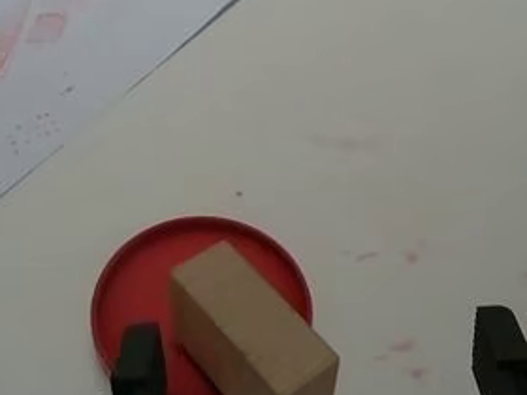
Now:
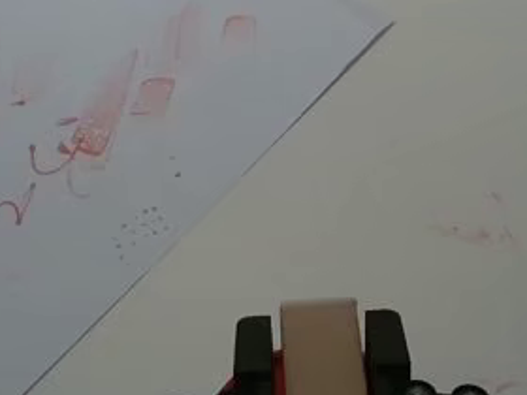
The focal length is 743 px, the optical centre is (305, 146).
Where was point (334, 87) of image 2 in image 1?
[217, 26]
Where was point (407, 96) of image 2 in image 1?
[282, 35]
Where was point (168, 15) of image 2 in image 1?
out of view
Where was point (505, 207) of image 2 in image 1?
[365, 122]
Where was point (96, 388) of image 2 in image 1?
out of view
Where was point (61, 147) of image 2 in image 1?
out of view
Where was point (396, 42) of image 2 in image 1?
out of view
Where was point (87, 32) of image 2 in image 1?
out of view
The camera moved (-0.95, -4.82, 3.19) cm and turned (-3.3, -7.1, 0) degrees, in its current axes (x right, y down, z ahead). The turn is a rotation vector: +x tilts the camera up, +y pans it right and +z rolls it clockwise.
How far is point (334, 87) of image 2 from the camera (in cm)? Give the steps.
In image 1: (217, 26)
Lens distortion: small
With the camera's turn undone = (217, 26) rotated by (3.3, 7.1, 0) degrees = (309, -17)
Shift in y = -17 − 87 = -104 px
Pixels from centre = -17 − 146 = -163 px
Depth = (focal length × move down − pixels from centre × move ahead) / shift = (743 × (-4.82) − (-163) × 3.19) / (-104) = (-3581.26 − (-519.97)) / (-104) = -3061.29 / (-104) = 29.4 cm
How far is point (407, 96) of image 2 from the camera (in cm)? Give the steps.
In image 1: (282, 35)
Lens distortion: small
With the camera's turn undone = (282, 35) rotated by (3.3, 7.1, 0) degrees = (375, -10)
Shift in y = -10 − 96 = -106 px
Pixels from centre = -10 − 146 = -156 px
Depth = (focal length × move down − pixels from centre × move ahead) / shift = (743 × (-4.82) − (-156) × 3.19) / (-106) = (-3581.26 − (-497.64)) / (-106) = -3083.62 / (-106) = 29.1 cm
